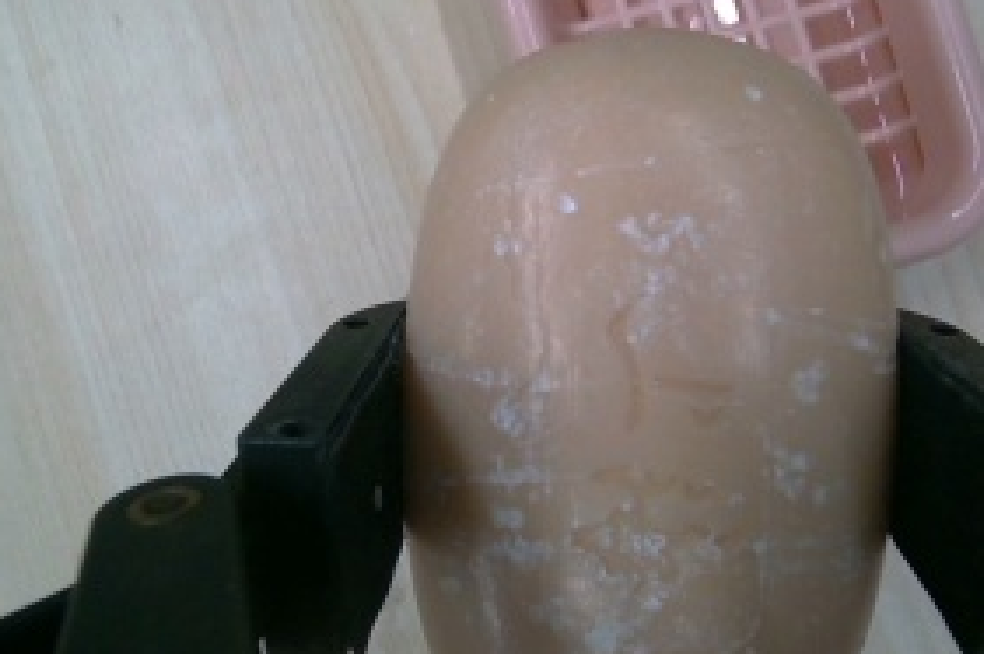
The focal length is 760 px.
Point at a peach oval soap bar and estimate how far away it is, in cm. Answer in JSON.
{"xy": [649, 368], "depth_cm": 7.1}
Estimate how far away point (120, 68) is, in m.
0.17
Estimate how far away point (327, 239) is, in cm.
17.0
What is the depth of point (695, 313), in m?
0.07
